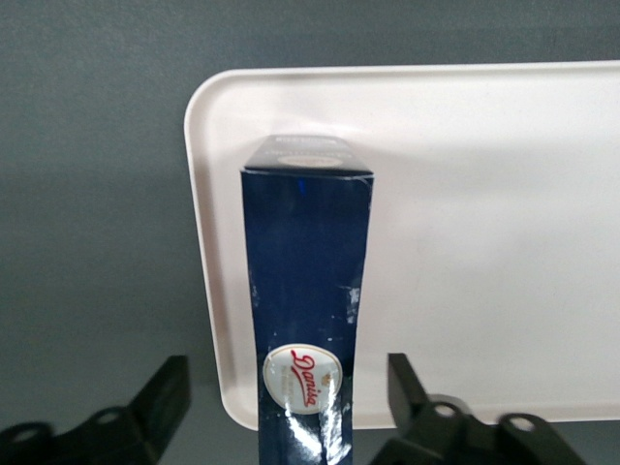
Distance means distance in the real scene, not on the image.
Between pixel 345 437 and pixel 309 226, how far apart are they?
87 millimetres

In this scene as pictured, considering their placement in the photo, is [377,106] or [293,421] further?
[377,106]

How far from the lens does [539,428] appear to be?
0.095m

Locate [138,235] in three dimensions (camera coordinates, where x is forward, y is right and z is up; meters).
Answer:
(0.217, -0.101, 0.001)

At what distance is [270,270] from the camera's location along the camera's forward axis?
0.122m

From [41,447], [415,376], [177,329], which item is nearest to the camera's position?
[41,447]

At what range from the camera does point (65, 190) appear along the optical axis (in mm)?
207

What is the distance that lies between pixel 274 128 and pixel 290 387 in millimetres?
125

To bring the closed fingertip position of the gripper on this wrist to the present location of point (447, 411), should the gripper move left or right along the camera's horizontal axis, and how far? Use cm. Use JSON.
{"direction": "right", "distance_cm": 5.0}

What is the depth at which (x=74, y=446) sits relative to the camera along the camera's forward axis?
0.100 m

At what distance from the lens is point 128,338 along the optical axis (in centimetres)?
24.5

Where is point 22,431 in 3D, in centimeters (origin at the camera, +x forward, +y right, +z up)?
(9.8, -7.6, -5.1)

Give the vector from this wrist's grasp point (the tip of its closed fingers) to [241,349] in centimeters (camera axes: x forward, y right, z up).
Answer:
(9.1, -3.6, -2.3)

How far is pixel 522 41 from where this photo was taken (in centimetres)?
18.1

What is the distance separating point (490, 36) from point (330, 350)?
0.166m

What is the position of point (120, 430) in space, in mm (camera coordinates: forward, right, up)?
(99, -51, -51)

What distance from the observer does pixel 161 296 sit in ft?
0.768

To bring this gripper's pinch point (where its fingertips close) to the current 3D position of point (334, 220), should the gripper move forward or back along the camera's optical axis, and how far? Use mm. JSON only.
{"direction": "back", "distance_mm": 48}

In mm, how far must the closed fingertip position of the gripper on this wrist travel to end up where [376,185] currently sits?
100

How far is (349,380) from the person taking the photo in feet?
0.451

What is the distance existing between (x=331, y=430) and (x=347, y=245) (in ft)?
0.242

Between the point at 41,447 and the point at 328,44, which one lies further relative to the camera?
the point at 328,44

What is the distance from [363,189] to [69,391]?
0.870 feet

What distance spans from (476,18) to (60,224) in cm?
24.6

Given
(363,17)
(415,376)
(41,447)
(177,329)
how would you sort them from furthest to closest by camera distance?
(177,329)
(363,17)
(415,376)
(41,447)

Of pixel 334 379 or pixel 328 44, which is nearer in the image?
pixel 334 379

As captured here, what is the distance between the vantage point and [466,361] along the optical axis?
0.259m
